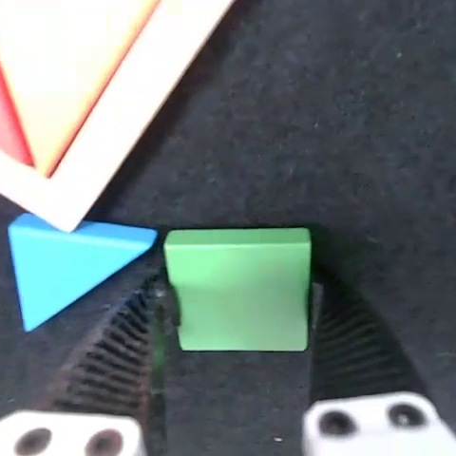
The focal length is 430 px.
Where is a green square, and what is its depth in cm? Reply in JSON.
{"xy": [237, 271], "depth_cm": 10.7}
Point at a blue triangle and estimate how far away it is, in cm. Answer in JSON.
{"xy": [63, 265], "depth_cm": 10.8}
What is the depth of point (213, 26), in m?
0.08
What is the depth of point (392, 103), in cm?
9.2
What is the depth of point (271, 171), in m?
0.10
